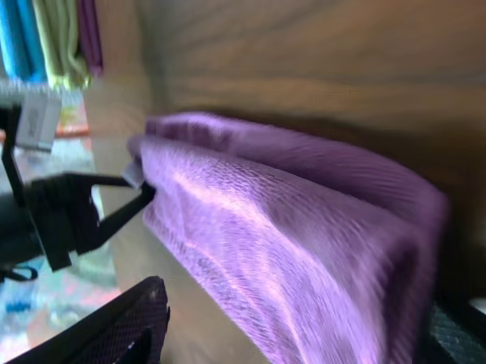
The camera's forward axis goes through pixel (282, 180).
Please determine the vector pointing from the gripper's fingertips to the white tag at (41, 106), with components in inches along the camera axes (x right, y down, z forward).
Answer:
(-7.2, -3.6, 6.0)
